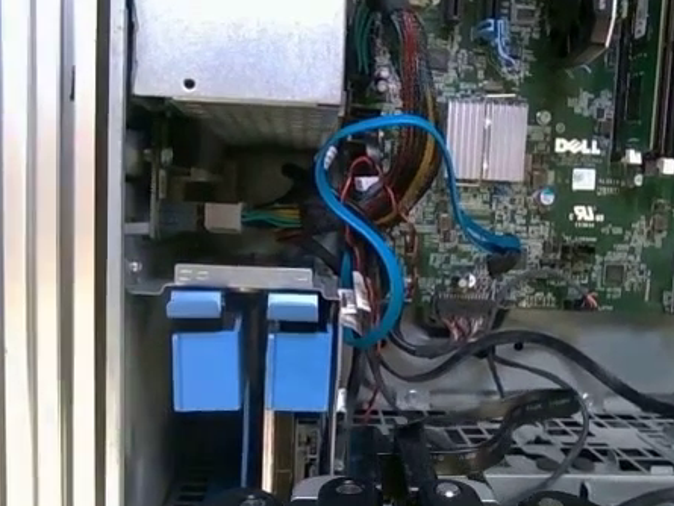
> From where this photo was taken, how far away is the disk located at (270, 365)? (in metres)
0.193 m
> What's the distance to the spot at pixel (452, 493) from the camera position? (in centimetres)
10.5 cm
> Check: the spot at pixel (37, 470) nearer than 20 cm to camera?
no
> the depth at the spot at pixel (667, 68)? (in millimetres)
311 mm
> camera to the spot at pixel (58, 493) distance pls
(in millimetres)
342 mm
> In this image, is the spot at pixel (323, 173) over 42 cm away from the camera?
no
